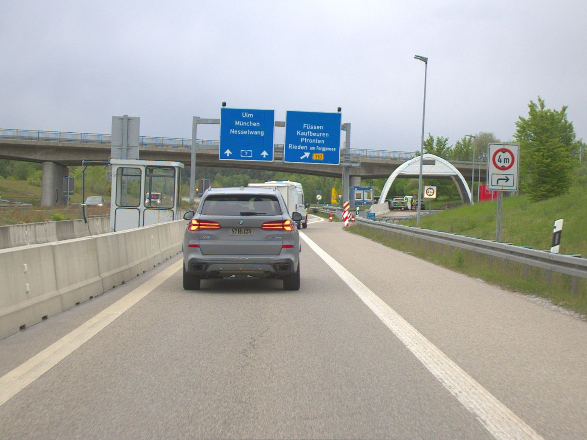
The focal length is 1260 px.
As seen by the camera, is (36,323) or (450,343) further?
(36,323)

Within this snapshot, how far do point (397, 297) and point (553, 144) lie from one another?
51.2m

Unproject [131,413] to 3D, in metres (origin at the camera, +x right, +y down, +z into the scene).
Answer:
(-1.17, 1.38, 9.03)

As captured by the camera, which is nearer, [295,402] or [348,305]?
[295,402]

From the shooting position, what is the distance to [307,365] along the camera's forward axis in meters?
11.7

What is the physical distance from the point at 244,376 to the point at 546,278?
1189cm

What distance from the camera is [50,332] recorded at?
14.3 m

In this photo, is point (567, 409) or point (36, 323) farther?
point (36, 323)

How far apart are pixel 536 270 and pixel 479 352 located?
38.2 feet

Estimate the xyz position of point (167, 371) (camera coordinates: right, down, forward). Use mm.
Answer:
(-1123, 1340, 11207)

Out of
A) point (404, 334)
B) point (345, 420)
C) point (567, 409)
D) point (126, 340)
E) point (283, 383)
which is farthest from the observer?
point (404, 334)

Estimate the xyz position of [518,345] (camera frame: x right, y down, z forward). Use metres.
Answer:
(2.42, 1.35, 13.56)

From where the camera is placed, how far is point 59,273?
16.3 m

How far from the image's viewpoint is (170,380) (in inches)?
421

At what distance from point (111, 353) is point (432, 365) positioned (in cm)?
316

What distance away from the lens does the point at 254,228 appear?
65.7 feet

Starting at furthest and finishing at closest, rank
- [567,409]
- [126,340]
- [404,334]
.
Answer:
[404,334]
[126,340]
[567,409]

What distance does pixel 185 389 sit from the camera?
400 inches

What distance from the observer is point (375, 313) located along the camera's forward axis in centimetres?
1711

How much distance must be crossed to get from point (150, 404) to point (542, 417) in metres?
2.89

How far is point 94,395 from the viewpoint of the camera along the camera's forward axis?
32.1 feet

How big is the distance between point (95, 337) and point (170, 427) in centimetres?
557

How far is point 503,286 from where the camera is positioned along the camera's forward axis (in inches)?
902
